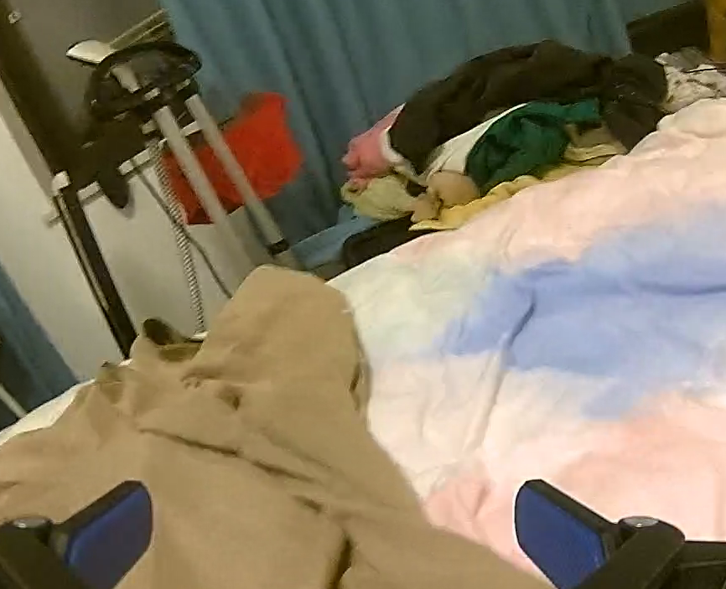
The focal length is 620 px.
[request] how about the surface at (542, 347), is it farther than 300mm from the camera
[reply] yes
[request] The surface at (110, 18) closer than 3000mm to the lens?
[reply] yes
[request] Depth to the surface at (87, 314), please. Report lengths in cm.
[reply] ~188.9cm
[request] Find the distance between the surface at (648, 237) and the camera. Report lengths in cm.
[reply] ~49.2cm
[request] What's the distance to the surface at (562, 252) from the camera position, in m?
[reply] ~0.536m
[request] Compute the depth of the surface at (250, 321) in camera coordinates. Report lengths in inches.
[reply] ~23.2in
